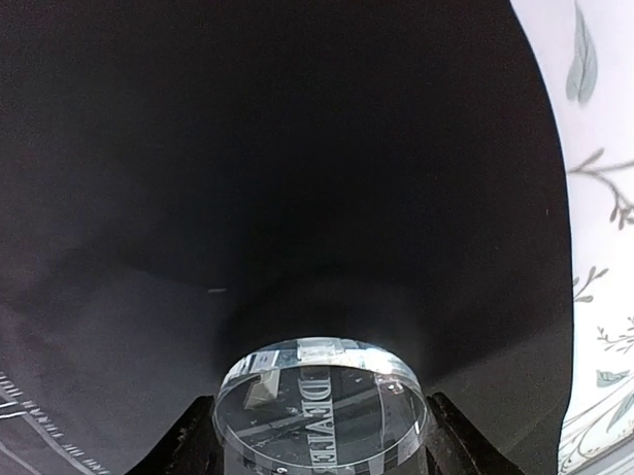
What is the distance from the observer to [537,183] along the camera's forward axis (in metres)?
0.07

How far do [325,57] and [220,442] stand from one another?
4.18 inches

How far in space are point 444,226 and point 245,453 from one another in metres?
0.08

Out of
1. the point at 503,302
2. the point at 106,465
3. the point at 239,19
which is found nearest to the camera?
the point at 239,19

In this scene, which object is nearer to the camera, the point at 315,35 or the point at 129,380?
the point at 315,35

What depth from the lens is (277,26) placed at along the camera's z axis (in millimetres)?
63

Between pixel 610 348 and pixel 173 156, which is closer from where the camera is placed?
pixel 173 156

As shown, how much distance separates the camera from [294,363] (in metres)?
0.08

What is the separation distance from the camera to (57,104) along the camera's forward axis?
6.9 cm

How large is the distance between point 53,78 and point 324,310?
0.10m

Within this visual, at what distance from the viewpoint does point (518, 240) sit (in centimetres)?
8.1

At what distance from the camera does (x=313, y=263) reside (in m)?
0.09

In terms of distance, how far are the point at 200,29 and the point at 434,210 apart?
0.218 feet

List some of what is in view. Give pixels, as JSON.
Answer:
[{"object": "clear button disc", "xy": [321, 412]}]

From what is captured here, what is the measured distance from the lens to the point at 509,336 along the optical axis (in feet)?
0.31

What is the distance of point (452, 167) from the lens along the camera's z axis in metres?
0.07

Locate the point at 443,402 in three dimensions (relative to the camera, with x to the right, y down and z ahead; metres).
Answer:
(0.034, 0.045, 0.084)

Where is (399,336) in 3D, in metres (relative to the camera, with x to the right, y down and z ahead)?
(0.023, 0.028, 0.094)
